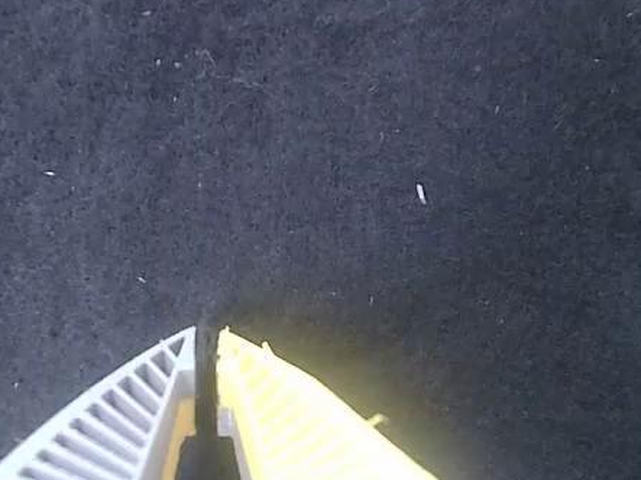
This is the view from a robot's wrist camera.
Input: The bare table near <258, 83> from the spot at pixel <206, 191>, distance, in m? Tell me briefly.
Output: Around 0.026 metres, point to point.
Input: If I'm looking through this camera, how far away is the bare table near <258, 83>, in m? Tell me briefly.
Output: Somewhere near 0.141 metres.
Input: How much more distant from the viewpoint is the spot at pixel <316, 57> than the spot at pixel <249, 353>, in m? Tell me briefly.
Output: Close to 0.026 metres.
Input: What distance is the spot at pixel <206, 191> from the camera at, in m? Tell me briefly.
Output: Around 0.138 metres.
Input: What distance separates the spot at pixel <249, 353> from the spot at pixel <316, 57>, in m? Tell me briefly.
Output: ~0.066 metres
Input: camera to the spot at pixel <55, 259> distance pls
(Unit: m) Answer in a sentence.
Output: The depth is 0.135 metres.
